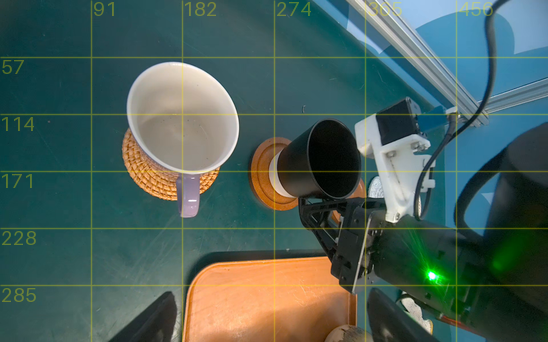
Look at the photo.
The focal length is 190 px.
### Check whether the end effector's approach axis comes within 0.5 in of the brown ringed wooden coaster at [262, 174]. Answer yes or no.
No

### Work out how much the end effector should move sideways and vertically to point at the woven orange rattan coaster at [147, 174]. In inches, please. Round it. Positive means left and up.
+5, +0

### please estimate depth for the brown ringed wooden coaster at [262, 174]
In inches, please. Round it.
11

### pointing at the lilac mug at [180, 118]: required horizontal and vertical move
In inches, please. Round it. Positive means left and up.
+4, +2

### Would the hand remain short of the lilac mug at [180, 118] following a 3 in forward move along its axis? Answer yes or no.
Yes

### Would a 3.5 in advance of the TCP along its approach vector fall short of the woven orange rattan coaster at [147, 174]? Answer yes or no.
Yes

